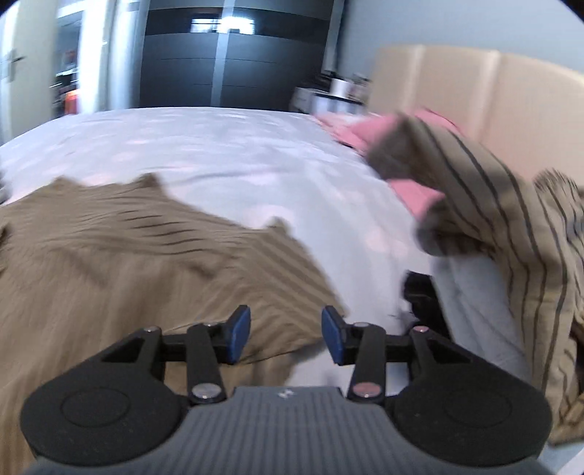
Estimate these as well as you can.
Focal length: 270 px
**Distance from the pink cloth at 369,130 to the dark wardrobe at 233,61 (meters)? Round it. Answer in a sentence.**
The 3D distance between the dark wardrobe at 233,61 and the pink cloth at 369,130 comes to 1.71 m.

**Tell me the distance from the camera to the pink cloth at 369,130. Answer in meters. Round it. Answer in a sentence.**
In camera coordinates, the pink cloth at 369,130 has a depth of 0.85 m.

**Depth to the dark wardrobe at 233,61, please. Answer in meters. Round it. Answer in a sentence.**
In this image, the depth of the dark wardrobe at 233,61 is roughly 1.88 m.

**From the camera's viewpoint, is the beige padded headboard at 474,91 closer in than the point at 417,280? Answer yes or no.**
No.

**Compute the depth of the point at 170,52 in camera coordinates. Answer in meters. Round it. Answer in a sentence.**
The scene depth at the point at 170,52 is 1.73 m.

**Need depth of the point at 357,409 from the camera. Answer in meters. Round it. Answer in a sentence.**
The point at 357,409 lies at roughly 0.05 m from the camera.

**The point at 134,205 — depth (meters)? Round it. Answer in a sentence.**
Measured from the camera, the point at 134,205 is 0.30 m away.

**How far from the camera would you say the point at 417,313 is (meters)? Round it. Answer in a sentence.**
The scene depth at the point at 417,313 is 0.24 m.

